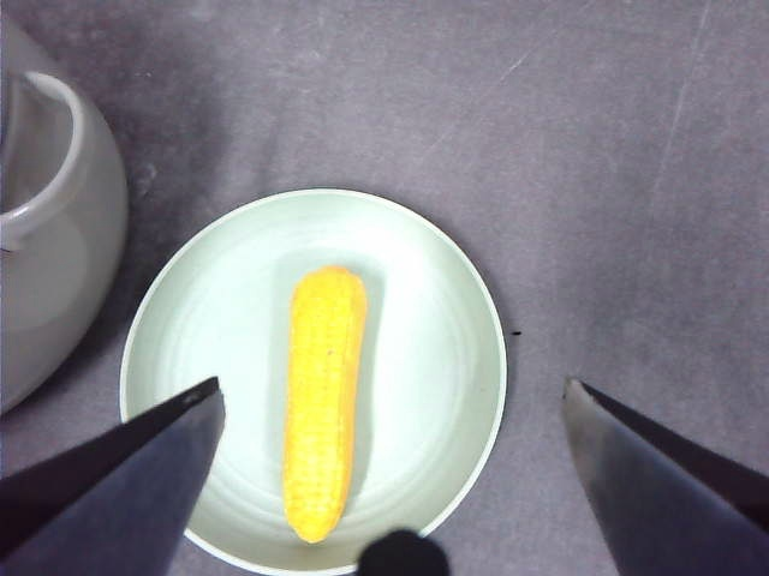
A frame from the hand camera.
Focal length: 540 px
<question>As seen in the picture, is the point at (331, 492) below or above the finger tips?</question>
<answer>below</answer>
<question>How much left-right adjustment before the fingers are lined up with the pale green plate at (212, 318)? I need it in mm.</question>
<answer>left 104 mm</answer>
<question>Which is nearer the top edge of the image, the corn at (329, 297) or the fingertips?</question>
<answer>the corn at (329, 297)</answer>
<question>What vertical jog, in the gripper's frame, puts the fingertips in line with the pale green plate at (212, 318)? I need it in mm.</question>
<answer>down 57 mm</answer>
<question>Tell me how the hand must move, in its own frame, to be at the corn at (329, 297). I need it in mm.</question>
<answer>left 33 mm / down 33 mm / forward 142 mm</answer>
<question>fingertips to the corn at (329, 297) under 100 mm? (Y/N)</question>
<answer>N</answer>
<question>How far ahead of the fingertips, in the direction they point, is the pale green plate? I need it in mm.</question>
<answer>167 mm</answer>
